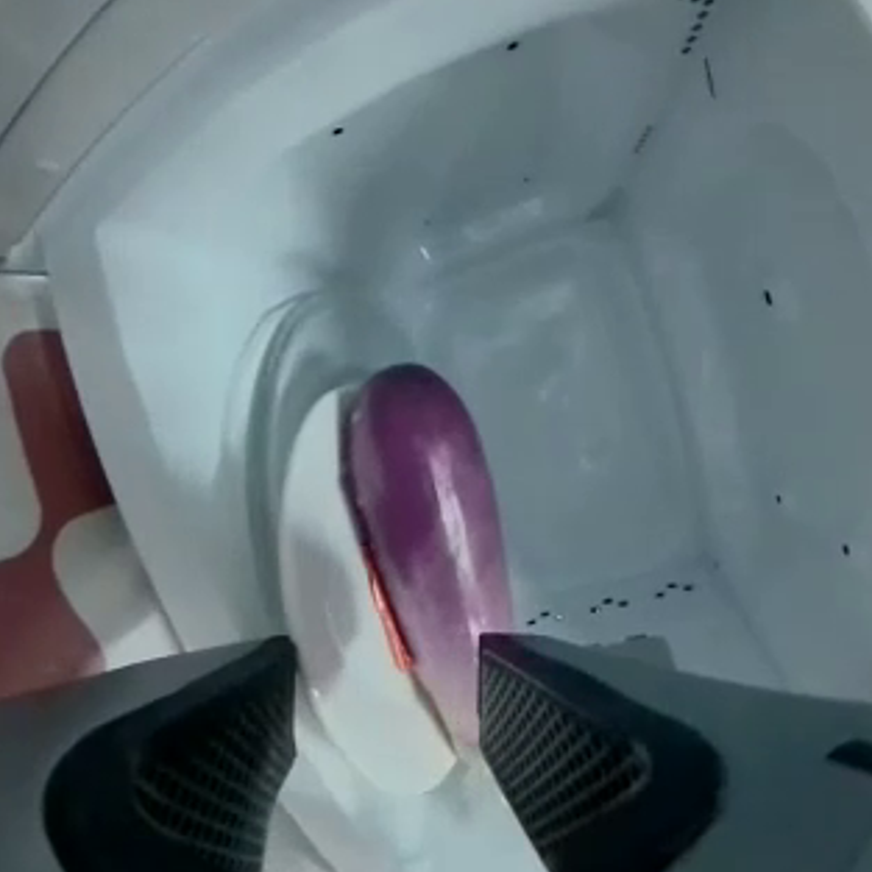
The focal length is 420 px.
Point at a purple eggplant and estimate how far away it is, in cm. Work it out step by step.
Position in the image: (410, 458)
Endpoints: (371, 573), (500, 538)
Apparent span = √((500 − 371)² + (573 − 538)²) = 134 px
Actual span ≈ 4.0 cm
Distance = focal length × actual span ÷ apparent span = 420 × 4.0 ÷ 134 = 12.5 cm
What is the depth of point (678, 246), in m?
0.190
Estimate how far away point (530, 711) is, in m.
0.073
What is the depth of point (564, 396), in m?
0.293
